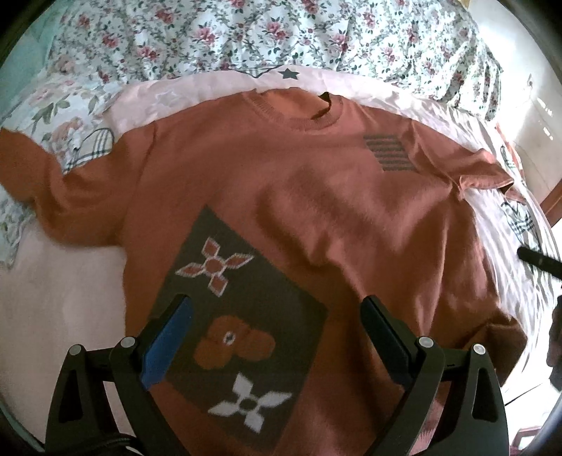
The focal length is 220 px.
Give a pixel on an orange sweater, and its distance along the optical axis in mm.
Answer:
(316, 196), 257 mm

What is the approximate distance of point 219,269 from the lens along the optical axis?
20.7 centimetres

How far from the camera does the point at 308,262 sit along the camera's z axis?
217 millimetres

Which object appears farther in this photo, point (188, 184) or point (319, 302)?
point (188, 184)

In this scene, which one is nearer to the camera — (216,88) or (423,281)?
(423,281)

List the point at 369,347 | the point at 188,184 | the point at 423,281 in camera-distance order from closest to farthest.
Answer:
the point at 369,347 < the point at 423,281 < the point at 188,184

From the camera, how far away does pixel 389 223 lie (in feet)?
0.81

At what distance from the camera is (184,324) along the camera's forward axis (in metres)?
0.09

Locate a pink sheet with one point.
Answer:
(63,301)

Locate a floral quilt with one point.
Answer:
[281,31]

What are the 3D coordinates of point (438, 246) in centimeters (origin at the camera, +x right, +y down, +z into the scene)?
(21.3, 1.4, 22.7)

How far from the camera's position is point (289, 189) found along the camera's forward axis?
0.26m

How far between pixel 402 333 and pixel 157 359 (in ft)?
0.32

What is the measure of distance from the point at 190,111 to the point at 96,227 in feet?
0.78

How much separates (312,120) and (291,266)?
25.7cm

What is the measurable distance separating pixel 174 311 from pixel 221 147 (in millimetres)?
254

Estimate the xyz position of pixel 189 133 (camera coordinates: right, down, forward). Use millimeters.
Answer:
(-134, -155, 286)

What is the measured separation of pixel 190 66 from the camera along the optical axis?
0.36 m

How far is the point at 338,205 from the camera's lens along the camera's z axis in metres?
0.25

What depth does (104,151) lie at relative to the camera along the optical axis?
275 millimetres
